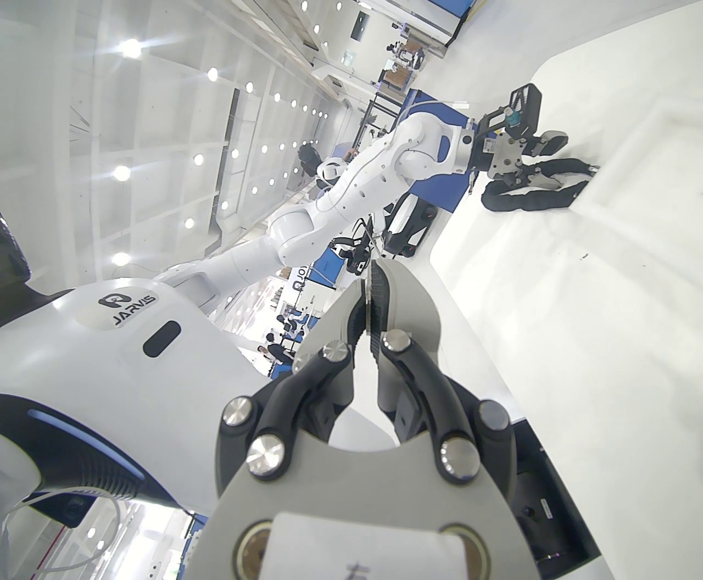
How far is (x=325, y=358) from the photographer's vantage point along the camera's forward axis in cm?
8.5

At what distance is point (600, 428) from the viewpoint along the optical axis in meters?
0.24

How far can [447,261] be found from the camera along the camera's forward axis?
2.189ft

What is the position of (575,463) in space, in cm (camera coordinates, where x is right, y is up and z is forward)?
(22.5, -18.2, 24.7)

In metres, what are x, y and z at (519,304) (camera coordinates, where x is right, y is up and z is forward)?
(0.263, -0.035, 0.407)

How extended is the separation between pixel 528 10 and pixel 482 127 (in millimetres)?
3277

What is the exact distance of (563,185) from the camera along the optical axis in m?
0.42

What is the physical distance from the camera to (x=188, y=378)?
33.9cm

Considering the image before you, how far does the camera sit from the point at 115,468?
0.849 feet

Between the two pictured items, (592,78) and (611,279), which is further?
(592,78)

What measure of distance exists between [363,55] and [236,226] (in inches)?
182.63

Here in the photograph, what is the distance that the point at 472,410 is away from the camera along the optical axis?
0.07 m

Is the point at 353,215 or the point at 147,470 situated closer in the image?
the point at 147,470

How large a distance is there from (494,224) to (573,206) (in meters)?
0.23

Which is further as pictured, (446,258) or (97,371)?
(446,258)

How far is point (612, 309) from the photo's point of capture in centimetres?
28.2

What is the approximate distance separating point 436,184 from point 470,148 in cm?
79.5
